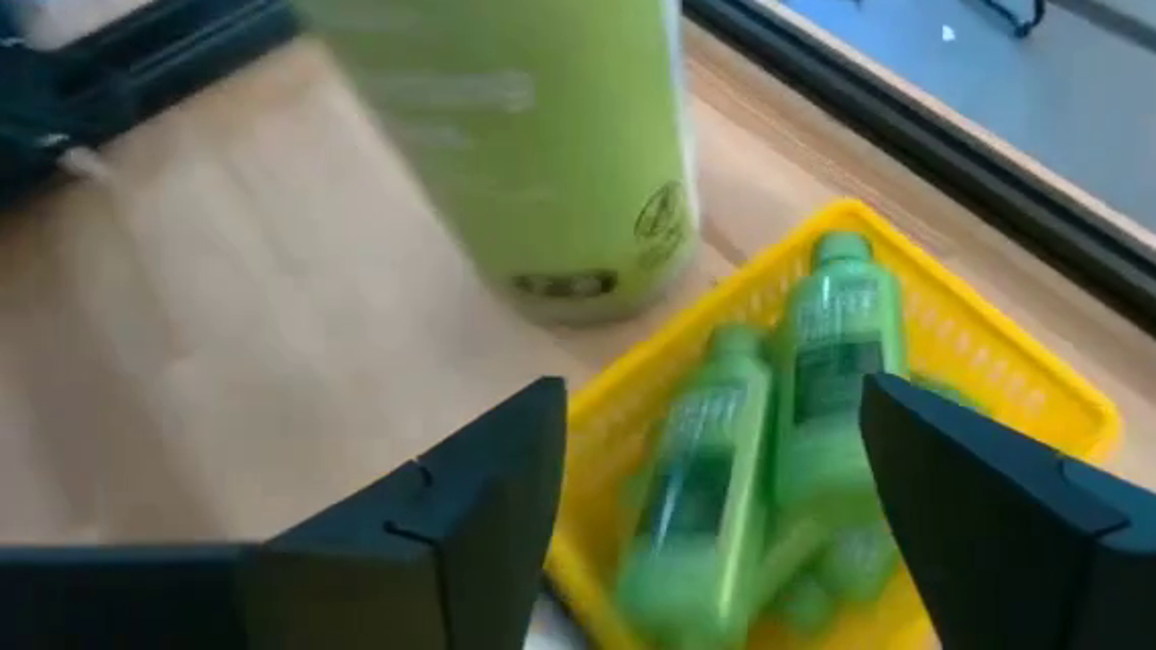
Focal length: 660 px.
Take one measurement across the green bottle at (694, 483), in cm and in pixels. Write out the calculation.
Actual size ≈ 3.2 cm
Endpoints: (652, 477), (762, 494)
Apparent size = √((762 − 652)² + (494 − 477)²) = 111 px
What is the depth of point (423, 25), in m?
0.147
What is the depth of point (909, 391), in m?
0.097
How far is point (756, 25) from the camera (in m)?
0.359
